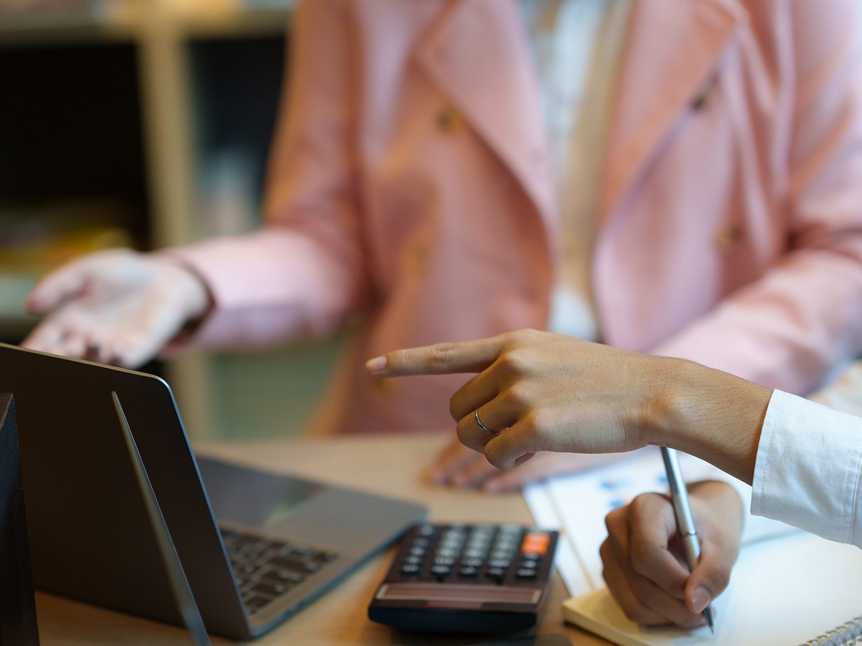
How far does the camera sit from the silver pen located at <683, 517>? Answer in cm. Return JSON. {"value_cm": 86.9}
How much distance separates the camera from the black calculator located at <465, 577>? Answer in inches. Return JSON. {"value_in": 35.9}
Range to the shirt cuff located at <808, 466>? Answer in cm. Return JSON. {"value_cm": 81.8}
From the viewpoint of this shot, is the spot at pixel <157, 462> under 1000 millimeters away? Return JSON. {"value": true}
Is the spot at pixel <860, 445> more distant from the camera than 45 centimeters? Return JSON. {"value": true}
